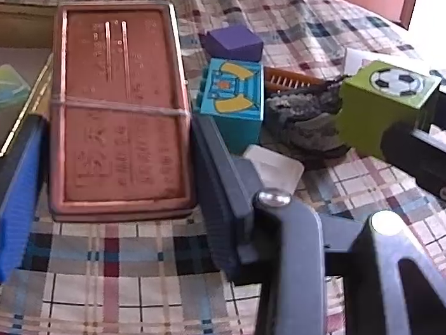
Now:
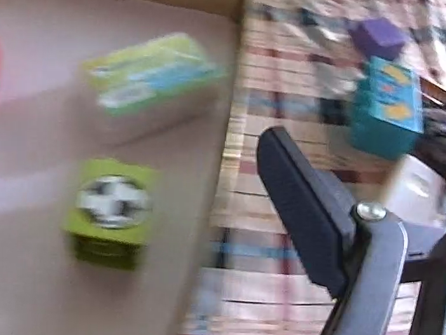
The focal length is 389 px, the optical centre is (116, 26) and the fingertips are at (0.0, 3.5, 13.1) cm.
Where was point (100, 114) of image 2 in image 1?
out of view
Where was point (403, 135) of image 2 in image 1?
[246, 126]
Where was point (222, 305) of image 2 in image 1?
[41, 306]
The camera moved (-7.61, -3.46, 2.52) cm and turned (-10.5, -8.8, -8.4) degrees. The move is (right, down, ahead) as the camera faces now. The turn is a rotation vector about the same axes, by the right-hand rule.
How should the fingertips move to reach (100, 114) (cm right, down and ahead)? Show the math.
In image 1: out of view, so can't triangulate
Depth ≈ 19.2 cm
Right of the camera = (x - centre x) × depth / focal length = (100 - 116) × 19.2 / 389 = -0.8 cm
Down from the camera = (y - centre y) × depth / focal length = (114 - 26) × 19.2 / 389 = 4.3 cm
From the fingertips = (right, down, depth) - fingertips = (-0.8, 4.3, 19.2) - (0.0, 3.5, 13.1) = (-0.8, 0.8, 6.1) cm
Would the fingertips close on that exact spot? no
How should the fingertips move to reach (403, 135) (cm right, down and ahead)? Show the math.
In image 1: (246, 126)
Lens distortion: too large to triangulate
Depth ≈ 18.6 cm
Right of the camera ≈ 17.8 cm
Down from the camera ≈ 6.8 cm
From the fingertips = (right, down, depth) - fingertips = (17.8, 6.8, 18.6) - (0.0, 3.5, 13.1) = (17.8, 3.3, 5.5) cm
Would the fingertips close on that exact spot? no
